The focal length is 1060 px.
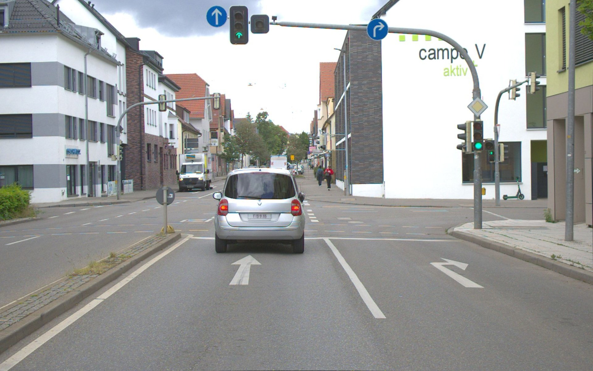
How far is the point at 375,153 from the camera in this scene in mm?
58678

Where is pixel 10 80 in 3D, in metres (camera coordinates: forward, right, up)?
(57.70, -15.52, 5.48)

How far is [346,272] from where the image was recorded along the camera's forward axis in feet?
51.7

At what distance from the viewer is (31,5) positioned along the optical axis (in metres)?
58.9

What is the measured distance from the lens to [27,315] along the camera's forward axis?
1022cm

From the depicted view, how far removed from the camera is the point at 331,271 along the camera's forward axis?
15699 mm

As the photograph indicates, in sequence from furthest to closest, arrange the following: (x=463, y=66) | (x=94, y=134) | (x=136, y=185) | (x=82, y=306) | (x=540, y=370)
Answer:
(x=136, y=185) > (x=94, y=134) > (x=463, y=66) > (x=82, y=306) > (x=540, y=370)

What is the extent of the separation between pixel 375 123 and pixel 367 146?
134cm

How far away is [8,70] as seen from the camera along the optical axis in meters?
57.8

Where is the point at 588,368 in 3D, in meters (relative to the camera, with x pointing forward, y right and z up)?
(8.33, 2.32, -1.46)

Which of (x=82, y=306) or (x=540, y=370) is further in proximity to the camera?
(x=82, y=306)

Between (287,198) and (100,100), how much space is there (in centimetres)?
4978

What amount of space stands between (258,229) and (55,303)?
777 centimetres

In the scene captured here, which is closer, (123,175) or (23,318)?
(23,318)

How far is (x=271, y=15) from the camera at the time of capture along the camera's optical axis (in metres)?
28.9

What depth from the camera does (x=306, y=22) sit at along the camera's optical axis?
29.2 m

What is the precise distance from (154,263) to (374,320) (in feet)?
22.4

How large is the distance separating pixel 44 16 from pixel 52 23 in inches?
41.7

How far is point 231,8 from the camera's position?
29.2 meters

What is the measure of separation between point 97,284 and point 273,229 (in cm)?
619

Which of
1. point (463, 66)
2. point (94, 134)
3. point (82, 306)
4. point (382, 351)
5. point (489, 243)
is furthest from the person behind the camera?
point (94, 134)

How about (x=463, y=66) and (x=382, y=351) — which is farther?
(x=463, y=66)

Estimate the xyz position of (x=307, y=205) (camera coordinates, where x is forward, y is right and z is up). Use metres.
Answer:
(18.90, 0.24, -0.41)
